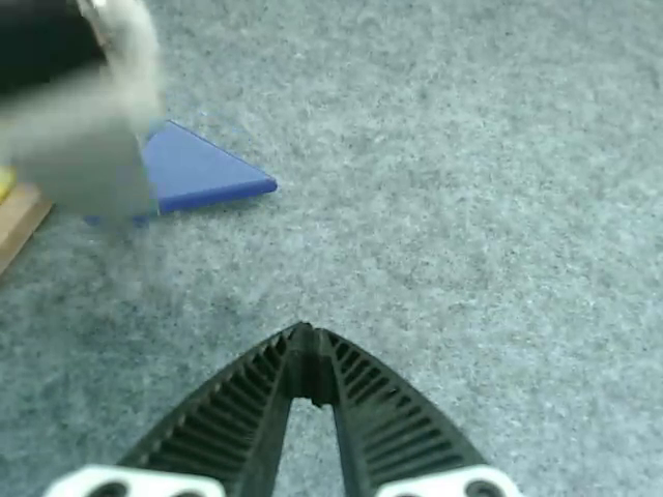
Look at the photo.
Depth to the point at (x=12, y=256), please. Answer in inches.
Its depth is about 6.1 inches.

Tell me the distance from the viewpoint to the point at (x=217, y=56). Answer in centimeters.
About 19.9 centimeters.

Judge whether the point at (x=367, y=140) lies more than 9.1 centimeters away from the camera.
Yep

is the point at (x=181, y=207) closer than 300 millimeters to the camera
Yep

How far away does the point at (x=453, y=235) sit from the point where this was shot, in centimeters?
Estimated at 18.4 centimeters.

